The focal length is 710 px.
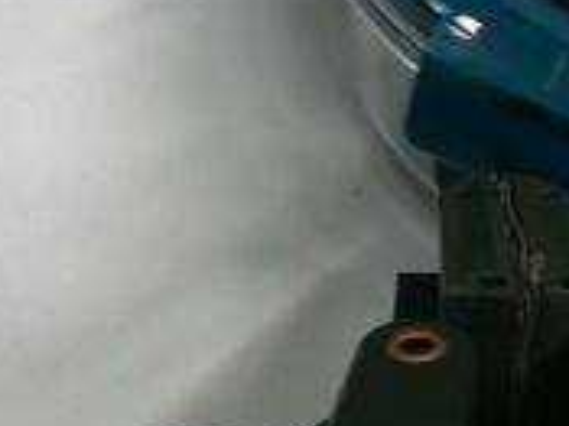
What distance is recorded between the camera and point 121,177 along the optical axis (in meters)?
0.166

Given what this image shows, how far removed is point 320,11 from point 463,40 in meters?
0.105

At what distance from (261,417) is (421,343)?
7.3cm

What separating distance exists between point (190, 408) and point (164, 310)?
0.021 m

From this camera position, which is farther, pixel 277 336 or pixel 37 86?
pixel 37 86

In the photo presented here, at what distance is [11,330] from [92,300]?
0.049 ft

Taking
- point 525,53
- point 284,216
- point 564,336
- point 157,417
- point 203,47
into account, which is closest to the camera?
point 564,336

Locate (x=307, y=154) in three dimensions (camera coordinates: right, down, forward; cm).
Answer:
(0.6, -1.4, 16.9)

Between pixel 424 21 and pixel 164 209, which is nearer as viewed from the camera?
pixel 424 21

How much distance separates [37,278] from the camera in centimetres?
15.4

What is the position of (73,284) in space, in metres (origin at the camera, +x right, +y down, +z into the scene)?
(-0.041, 0.014, 0.153)

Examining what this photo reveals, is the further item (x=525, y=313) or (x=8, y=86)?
(x=8, y=86)

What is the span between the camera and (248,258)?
6.12 inches

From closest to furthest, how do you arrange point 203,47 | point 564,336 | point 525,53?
point 564,336 < point 525,53 < point 203,47

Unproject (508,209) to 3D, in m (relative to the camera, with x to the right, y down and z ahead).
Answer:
(0.029, 0.000, 0.087)

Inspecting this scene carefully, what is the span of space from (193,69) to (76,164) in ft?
0.119

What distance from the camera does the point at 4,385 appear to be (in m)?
0.143

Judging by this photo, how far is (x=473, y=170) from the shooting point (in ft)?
0.329

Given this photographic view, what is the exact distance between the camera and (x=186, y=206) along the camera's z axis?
0.532ft

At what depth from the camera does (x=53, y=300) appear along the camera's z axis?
0.151 m

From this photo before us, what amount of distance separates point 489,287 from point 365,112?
10.6 cm

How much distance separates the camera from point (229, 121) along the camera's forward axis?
0.173 m

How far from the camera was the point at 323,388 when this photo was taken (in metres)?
0.141
